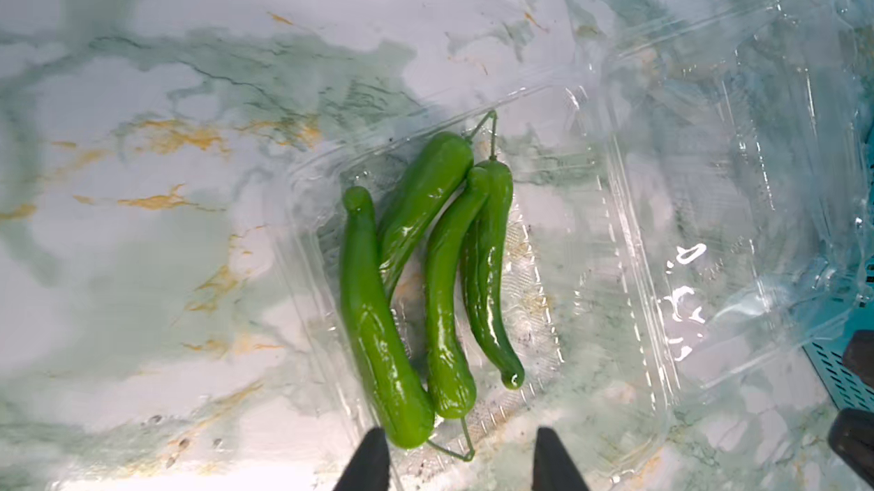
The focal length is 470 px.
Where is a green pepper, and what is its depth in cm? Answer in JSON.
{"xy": [394, 386], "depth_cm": 18.7}
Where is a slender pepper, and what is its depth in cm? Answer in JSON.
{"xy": [482, 250], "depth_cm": 21.1}
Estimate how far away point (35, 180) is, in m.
0.15
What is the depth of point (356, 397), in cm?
20.2
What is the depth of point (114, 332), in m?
0.16
